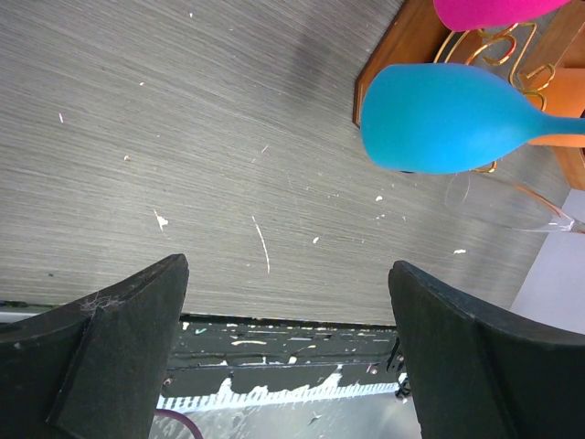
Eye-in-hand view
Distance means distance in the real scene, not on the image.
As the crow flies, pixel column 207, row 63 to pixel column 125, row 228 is 172 millimeters.
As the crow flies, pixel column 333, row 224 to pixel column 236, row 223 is 132 millimeters.
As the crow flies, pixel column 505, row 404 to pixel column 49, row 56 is 343 millimeters.
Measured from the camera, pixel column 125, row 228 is 339 millimeters away.
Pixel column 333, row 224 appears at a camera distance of 460 millimeters.
